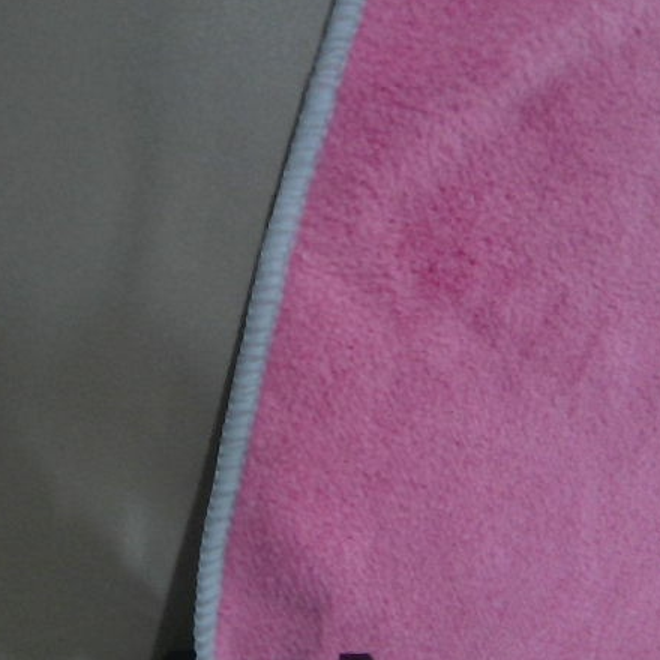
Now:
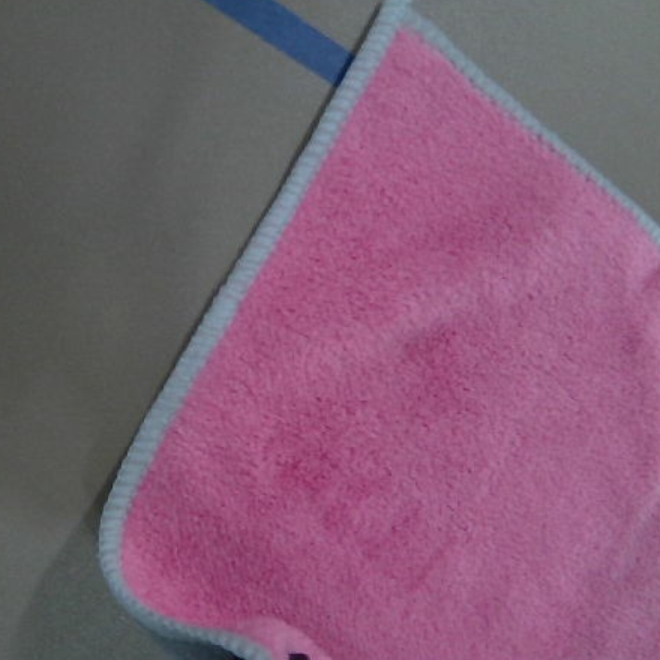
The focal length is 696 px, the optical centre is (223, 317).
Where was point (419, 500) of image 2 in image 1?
[565, 283]
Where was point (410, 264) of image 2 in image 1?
[511, 11]
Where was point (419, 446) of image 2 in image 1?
[555, 223]
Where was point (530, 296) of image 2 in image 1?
[637, 30]
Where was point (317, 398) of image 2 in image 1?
[441, 188]
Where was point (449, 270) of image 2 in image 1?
[553, 12]
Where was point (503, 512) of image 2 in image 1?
[648, 281]
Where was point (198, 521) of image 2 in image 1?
[345, 353]
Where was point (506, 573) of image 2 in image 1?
out of view
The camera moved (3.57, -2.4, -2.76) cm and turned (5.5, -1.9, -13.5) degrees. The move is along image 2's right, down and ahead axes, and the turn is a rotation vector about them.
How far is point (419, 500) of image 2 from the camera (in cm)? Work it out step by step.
Match in image 1: (565, 283)
Lens distortion: small
Corrected for the turn = (565, 283) rotated by (-5.5, 1.9, 13.5) degrees = (586, 435)
Parallax in x = 586 - 419 = 167 px
Pixels from centre = 586 - 223 = 363 px
Depth = (focal length · move right - pixels from centre · move ahead) / parallax = (696 · 3.57 - 363 · (-2.76)) / 167 = (2484.72 - (-1001.88)) / 167 = 3486.6 / 167 = 20.9 cm
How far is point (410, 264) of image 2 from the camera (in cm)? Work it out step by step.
Match in image 1: (511, 11)
Lens distortion: small
Corrected for the turn = (511, 11) rotated by (-5.5, 1.9, 13.5) degrees = (584, 159)
Parallax in x = 584 - 410 = 174 px
Pixels from centre = 584 - 223 = 361 px
Depth = (focal length · move right - pixels from centre · move ahead) / parallax = (696 · 3.57 - 361 · (-2.76)) / 174 = (2484.72 - (-996.36)) / 174 = 3481.08 / 174 = 20.0 cm
